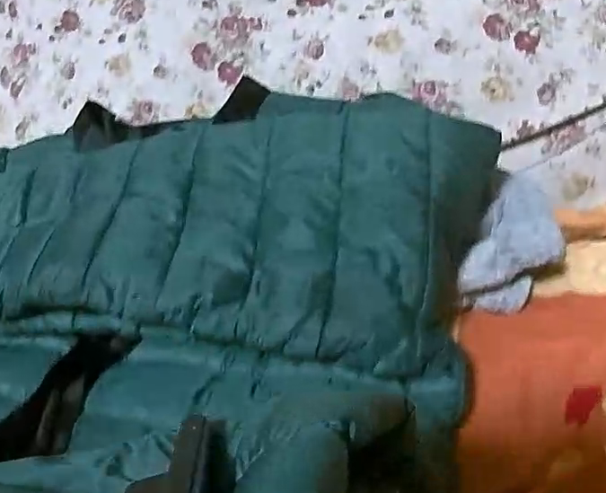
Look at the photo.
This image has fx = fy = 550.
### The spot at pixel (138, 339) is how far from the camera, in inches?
About 12.9 in

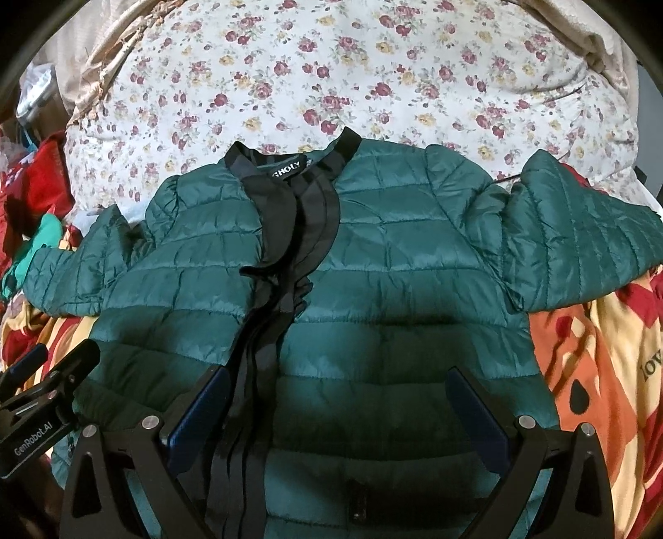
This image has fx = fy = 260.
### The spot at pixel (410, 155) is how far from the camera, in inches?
About 10.2 in

